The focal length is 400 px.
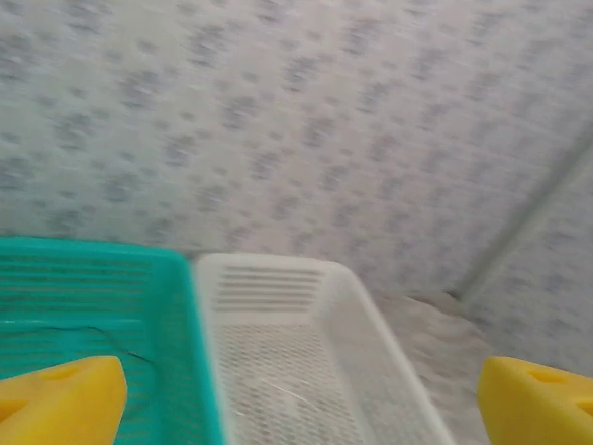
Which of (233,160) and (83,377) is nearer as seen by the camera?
(83,377)

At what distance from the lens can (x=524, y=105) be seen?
65.3cm

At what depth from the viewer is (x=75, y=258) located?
1.546 ft

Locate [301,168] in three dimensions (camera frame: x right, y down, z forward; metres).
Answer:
(0.007, -0.078, 0.575)

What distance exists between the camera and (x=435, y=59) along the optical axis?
539 mm

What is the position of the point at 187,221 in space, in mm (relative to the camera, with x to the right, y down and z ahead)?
(-156, -1, 565)

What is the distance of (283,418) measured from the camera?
0.500 m

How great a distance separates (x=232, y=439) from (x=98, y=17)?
0.416 metres

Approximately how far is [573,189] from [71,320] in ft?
2.937

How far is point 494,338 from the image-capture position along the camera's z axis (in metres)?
0.885

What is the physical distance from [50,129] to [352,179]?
407 mm

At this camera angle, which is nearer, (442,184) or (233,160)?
(233,160)

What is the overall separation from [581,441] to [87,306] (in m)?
0.546

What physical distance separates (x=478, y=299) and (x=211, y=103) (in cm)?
77.2

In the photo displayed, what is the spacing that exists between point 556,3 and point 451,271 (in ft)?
1.791

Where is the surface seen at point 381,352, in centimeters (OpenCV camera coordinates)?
(11.8, 18.1, 54.8)

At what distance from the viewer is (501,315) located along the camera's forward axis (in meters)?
0.877

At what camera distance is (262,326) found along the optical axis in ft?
2.008

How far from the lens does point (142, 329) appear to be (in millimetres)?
526

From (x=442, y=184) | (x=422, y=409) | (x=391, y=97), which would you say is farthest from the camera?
(x=442, y=184)

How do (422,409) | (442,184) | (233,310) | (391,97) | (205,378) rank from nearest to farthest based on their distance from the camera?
(205,378) → (422,409) → (391,97) → (233,310) → (442,184)

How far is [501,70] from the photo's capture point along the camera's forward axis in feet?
1.935

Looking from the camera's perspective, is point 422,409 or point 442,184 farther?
point 442,184
